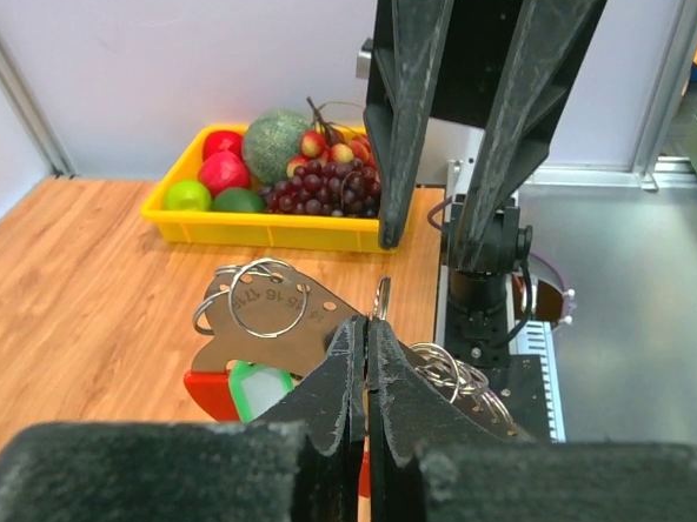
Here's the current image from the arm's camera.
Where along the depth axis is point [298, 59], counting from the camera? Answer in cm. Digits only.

77.7

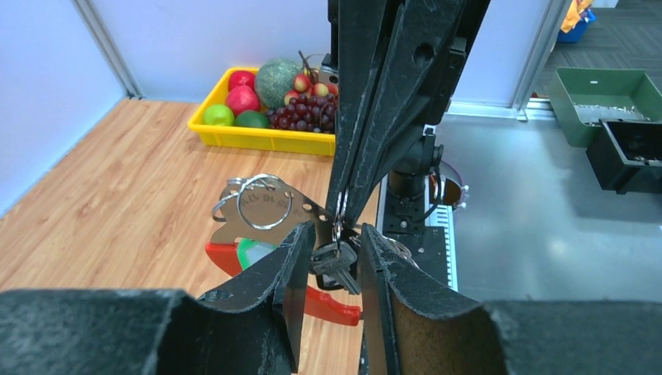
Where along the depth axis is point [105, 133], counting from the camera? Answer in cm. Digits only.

79.8

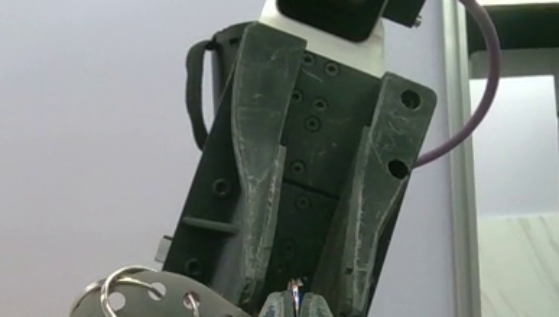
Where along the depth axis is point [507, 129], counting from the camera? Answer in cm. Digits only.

404.7

